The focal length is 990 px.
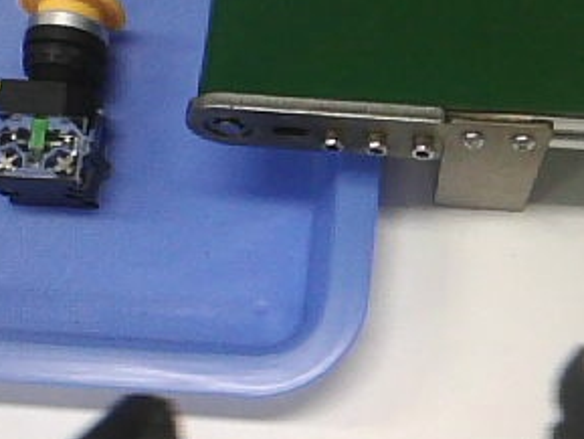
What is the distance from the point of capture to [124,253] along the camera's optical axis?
1.193 ft

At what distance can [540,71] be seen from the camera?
0.303 meters

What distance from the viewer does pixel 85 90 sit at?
362 millimetres

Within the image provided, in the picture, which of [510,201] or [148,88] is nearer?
[510,201]

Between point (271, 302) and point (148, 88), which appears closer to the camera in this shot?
point (271, 302)

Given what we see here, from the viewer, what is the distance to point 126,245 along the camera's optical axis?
14.36 inches

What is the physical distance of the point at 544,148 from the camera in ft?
1.017

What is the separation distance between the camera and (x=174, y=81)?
38.6 cm

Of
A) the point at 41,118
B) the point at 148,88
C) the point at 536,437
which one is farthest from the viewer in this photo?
the point at 148,88

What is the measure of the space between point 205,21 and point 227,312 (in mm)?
118

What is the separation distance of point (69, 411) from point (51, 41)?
0.129 meters

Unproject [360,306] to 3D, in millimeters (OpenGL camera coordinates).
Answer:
(23, -29, -324)

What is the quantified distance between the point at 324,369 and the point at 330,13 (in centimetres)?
11.4

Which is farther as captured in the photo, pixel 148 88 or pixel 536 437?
pixel 148 88

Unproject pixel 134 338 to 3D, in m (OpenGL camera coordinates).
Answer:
(-0.054, -0.041, -0.349)

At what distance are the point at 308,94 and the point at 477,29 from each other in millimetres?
58

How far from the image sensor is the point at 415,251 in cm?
35.8

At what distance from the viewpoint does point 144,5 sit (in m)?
0.399

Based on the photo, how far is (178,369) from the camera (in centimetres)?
32.0

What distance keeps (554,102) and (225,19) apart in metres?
0.107

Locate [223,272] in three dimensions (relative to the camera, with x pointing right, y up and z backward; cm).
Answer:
(-2.4, -1.9, -35.8)

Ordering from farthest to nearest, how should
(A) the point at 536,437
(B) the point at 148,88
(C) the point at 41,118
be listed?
(B) the point at 148,88 > (C) the point at 41,118 > (A) the point at 536,437

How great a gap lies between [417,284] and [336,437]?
0.062 m
